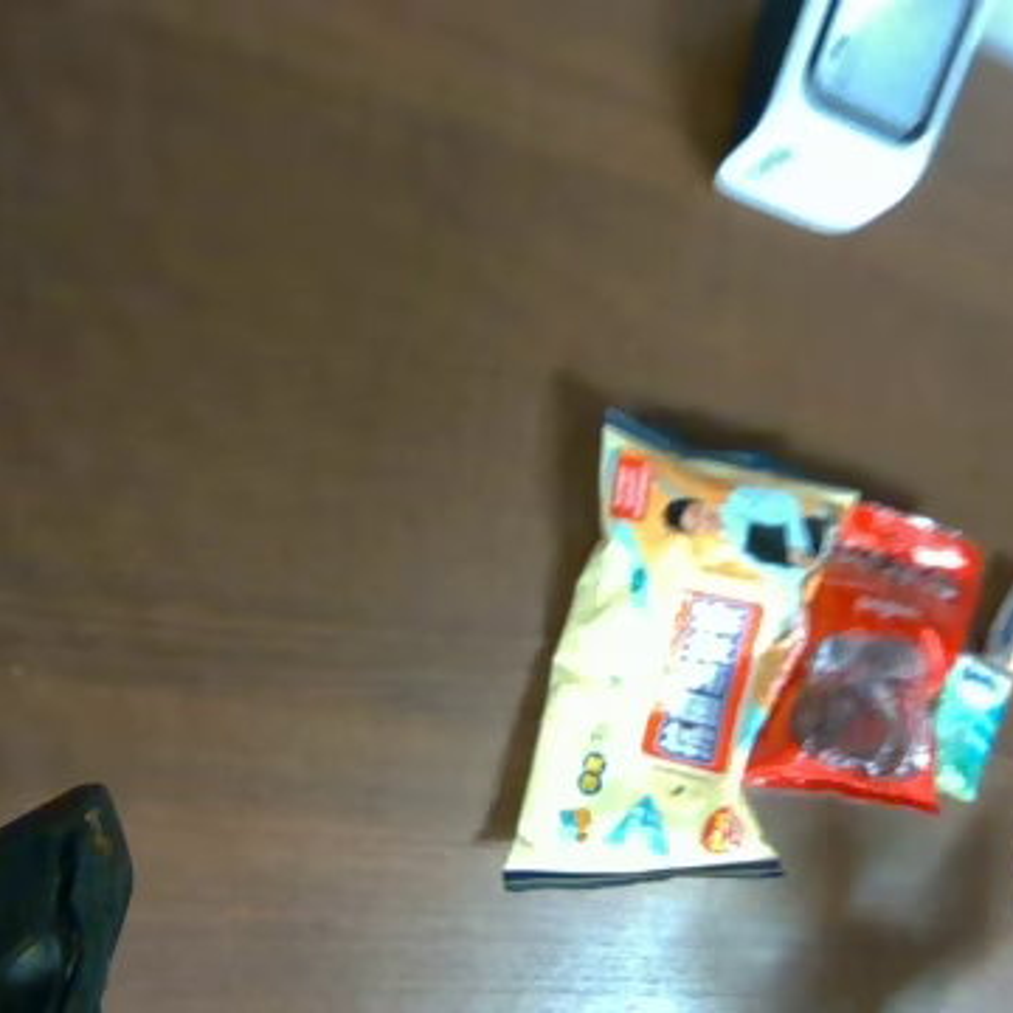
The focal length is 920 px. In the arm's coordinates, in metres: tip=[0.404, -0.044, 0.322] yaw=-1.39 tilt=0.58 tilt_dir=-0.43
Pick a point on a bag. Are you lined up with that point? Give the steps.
Bag: at (676, 648)
Where the gripper would land: (309, 590)
Error right in the picture ≈ 0.165 m
Error up in the picture ≈ -0.028 m
Picture right, in the arm's axes = (cos(yaw), sin(yaw)) = (cos(-1.39), sin(-1.39)) = (0.180, -0.984)
Picture up, in the arm's axes = (-sin(yaw), cos(yaw)) = (0.984, 0.180)
Move = error right × picture right + error up × picture up = 0.165 × (0.180, -0.984) + (-0.028) × (0.984, 0.180) = (0.002, -0.167) m
New position = tip + move = (0.404, -0.044) + (0.002, -0.167) = (0.406, -0.211) m
Distance to move = √(0.002² + (-0.167)²) = 0.167 m
Lined up (within 0.02 m)? 0.167 ≥ 0.02, so no
